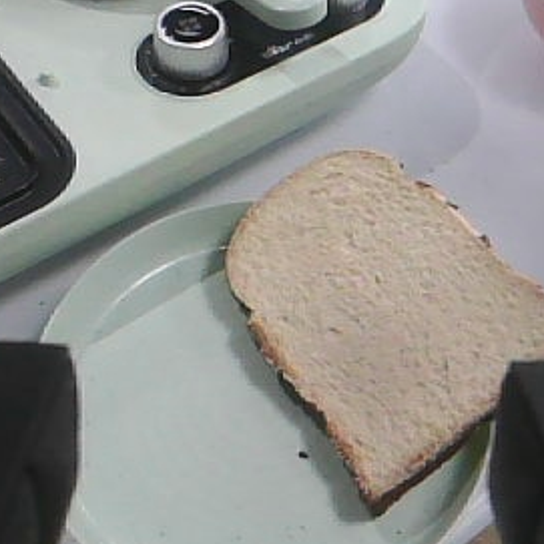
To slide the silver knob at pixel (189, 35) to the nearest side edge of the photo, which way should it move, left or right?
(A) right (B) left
(B)
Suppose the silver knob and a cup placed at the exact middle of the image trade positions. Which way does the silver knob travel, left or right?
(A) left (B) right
(B)
